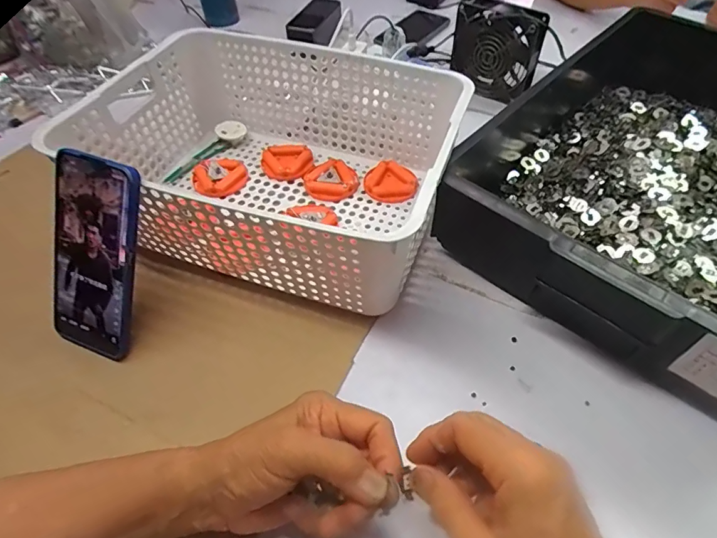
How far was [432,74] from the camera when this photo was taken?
0.470 meters

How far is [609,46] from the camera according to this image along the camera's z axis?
0.636 metres

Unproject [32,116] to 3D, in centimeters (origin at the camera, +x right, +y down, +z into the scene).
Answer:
(-44.4, -20.8, 61.9)

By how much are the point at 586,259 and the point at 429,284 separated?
160 millimetres

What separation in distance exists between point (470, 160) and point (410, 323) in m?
0.213

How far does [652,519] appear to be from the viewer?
1.031ft

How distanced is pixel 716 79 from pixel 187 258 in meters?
0.792

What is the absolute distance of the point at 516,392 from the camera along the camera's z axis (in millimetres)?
378

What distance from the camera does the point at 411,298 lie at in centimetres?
44.3

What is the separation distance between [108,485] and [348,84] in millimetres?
450

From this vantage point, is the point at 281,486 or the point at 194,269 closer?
the point at 281,486

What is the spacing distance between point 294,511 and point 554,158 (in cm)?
47.2

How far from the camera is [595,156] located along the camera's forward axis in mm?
511

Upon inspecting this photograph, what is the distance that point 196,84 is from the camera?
565 millimetres

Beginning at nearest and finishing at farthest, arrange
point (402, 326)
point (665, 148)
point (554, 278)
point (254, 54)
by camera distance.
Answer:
1. point (554, 278)
2. point (402, 326)
3. point (665, 148)
4. point (254, 54)

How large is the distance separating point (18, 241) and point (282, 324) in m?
0.298

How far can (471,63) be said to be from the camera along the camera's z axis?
0.663 metres

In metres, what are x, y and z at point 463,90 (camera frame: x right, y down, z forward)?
(0.103, -0.175, 0.436)

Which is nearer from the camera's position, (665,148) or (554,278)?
(554,278)

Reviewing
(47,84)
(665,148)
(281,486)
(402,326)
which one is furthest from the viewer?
(47,84)

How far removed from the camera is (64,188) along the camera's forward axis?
0.358 meters

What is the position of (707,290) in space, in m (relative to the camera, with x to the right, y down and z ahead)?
(0.300, 0.018, 0.378)

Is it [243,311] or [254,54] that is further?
[254,54]
